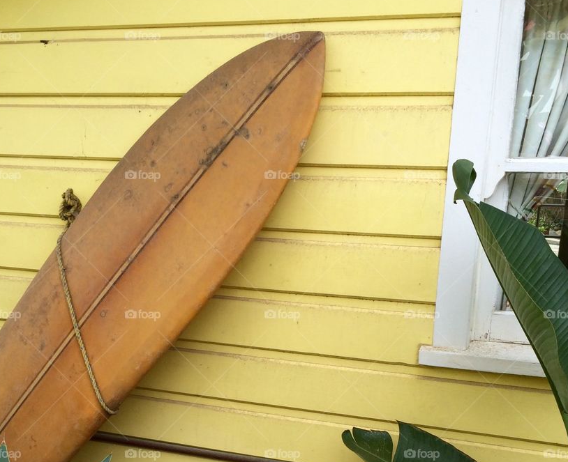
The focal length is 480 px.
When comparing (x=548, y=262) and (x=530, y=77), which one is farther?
(x=530, y=77)

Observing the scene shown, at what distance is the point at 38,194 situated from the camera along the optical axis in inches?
78.4

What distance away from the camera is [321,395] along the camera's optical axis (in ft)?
5.84

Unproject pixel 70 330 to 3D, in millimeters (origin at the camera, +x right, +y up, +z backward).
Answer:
(-789, -368, -1744)

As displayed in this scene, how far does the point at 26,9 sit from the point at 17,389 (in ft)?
5.02

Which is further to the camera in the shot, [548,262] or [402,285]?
[402,285]

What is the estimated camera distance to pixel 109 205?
5.90 feet

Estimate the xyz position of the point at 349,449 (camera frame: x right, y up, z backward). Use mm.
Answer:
(241, -803, -1756)

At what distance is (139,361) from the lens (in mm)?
1714

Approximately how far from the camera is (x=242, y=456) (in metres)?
1.84

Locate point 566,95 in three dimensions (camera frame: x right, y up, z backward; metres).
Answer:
(0.91, 0.44, -1.60)

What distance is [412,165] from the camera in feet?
5.48

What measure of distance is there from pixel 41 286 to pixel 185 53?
3.45ft

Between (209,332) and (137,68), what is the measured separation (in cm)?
107

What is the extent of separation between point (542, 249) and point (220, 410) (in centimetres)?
128

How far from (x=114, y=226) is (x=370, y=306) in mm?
985

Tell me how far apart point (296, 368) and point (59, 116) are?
1.40m

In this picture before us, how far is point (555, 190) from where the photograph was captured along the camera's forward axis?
164cm

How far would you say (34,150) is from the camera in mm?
1993

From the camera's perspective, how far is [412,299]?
1.69 meters
